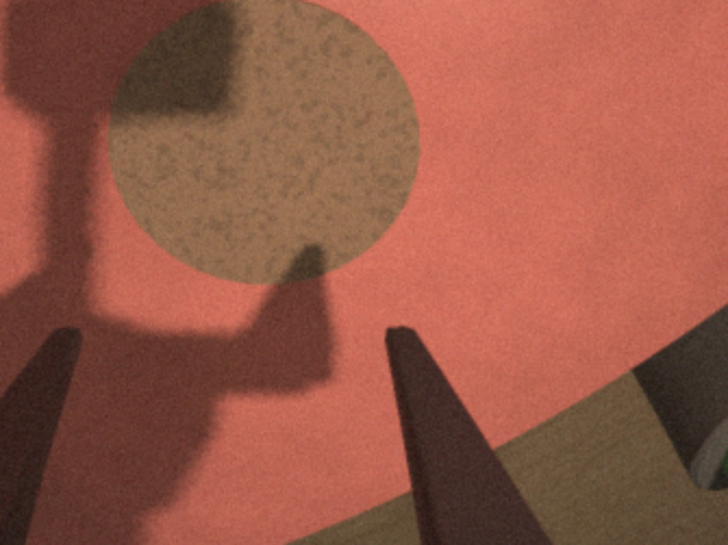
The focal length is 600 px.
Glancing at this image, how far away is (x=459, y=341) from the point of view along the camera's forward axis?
221 millimetres

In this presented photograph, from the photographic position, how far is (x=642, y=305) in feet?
0.73

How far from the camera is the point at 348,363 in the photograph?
22.2 cm

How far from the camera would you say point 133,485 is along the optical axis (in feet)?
0.84

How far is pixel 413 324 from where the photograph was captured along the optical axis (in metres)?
0.21

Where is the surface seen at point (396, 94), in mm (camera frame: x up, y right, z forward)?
(49, 10, 161)

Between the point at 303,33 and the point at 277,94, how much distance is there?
1.9cm

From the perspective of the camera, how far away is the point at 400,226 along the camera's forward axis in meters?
0.19

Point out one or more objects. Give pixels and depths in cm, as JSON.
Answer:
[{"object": "coaster", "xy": [264, 140], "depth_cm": 16.4}]

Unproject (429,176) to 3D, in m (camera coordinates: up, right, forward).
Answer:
(0.029, 0.020, 0.181)

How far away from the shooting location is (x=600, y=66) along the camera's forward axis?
16.5 centimetres

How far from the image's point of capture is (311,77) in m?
0.15
